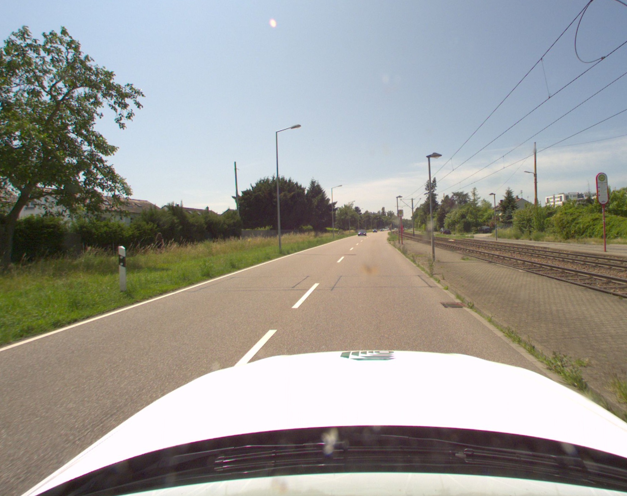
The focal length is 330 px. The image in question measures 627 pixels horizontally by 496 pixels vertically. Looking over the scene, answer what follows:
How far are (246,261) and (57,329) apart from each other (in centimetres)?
1099

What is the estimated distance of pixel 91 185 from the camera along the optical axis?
52.1ft

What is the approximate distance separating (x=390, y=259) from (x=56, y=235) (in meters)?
18.3

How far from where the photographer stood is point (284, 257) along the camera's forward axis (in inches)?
764

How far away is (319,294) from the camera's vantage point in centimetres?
807

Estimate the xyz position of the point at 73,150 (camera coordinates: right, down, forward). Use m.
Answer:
(-10.08, -4.19, 15.53)

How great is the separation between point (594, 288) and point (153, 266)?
1552 centimetres

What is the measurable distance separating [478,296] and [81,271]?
12138 millimetres

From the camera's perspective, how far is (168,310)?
23.7ft

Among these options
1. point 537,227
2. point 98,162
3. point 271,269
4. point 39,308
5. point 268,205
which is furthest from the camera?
point 268,205

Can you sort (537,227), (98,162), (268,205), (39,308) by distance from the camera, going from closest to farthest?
(39,308) < (98,162) < (537,227) < (268,205)

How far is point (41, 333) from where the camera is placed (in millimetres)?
6019

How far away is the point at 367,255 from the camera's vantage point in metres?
18.8

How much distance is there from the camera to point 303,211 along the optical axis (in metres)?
60.6

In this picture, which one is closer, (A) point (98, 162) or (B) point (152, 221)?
(A) point (98, 162)

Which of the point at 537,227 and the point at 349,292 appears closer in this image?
the point at 349,292

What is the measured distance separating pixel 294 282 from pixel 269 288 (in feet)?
3.38

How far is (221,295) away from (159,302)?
1311 millimetres

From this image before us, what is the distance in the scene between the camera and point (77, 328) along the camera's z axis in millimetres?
6195

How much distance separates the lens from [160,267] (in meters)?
15.1

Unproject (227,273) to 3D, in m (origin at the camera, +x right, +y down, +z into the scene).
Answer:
(-3.03, 0.89, 12.81)

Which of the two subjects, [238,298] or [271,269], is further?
[271,269]

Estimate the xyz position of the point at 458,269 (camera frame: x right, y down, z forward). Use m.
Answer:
(4.93, 0.74, 10.53)
